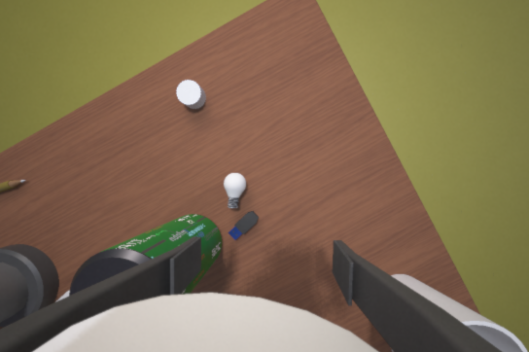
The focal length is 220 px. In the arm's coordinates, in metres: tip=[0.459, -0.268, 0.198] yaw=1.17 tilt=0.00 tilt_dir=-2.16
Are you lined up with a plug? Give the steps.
Plug: pixel (243, 225)
Going straight down, the gripper lands at: (273, 221)
Gap right in the image ≈ -0.033 m
Gap up in the image ≈ -0.003 m
Image right, in the arm's axes = (cos(yaw), sin(yaw)) = (cos(1.17), sin(1.17)) = (0.390, 0.921)
Image up, in the arm's axes = (-sin(yaw), cos(yaw)) = (-0.921, 0.390)
Move = gap right · image right + gap up · image up = -0.033 · (0.390, 0.921) + (-0.003) · (-0.921, 0.390) = (-0.010, -0.032) m
New position = tip + move = (0.459, -0.268) + (-0.010, -0.032) = (0.449, -0.300) m
Length of the move = √((-0.010)² + (-0.032)²) = 0.034 m
Lined up (within 0.02 m)? 0.034 ≥ 0.02, so no
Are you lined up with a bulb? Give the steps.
Bulb: pixel (234, 188)
Going straight down, the gripper lands at: (273, 221)
Gap right in the image ≈ -0.041 m
Gap up in the image ≈ 0.040 m
Image right, in the arm's axes = (cos(yaw), sin(yaw)) = (cos(1.17), sin(1.17)) = (0.390, 0.921)
Image up, in the arm's axes = (-sin(yaw), cos(yaw)) = (-0.921, 0.390)
Move = gap right · image right + gap up · image up = -0.041 · (0.390, 0.921) + 0.040 · (-0.921, 0.390) = (-0.053, -0.022) m
New position = tip + move = (0.459, -0.268) + (-0.053, -0.022) = (0.406, -0.290) m
Length of the move = √((-0.053)² + (-0.022)²) = 0.057 m
Lined up (within 0.02 m)? 0.057 ≥ 0.02, so no
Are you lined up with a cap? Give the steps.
Cap: pixel (191, 94)
Going straight down, the gripper lands at: (273, 221)
Gap right in the image ≈ -0.090 m
Gap up in the image ≈ 0.139 m
Image right, in the arm's axes = (cos(yaw), sin(yaw)) = (cos(1.17), sin(1.17)) = (0.390, 0.921)
Image up, in the arm's axes = (-sin(yaw), cos(yaw)) = (-0.921, 0.390)
Move = gap right · image right + gap up · image up = -0.090 · (0.390, 0.921) + 0.139 · (-0.921, 0.390) = (-0.163, -0.029) m
New position = tip + move = (0.459, -0.268) + (-0.163, -0.029) = (0.296, -0.297) m
Length of the move = √((-0.163)² + (-0.029)²) = 0.166 m
Lined up (within 0.02 m)? 0.166 ≥ 0.02, so no
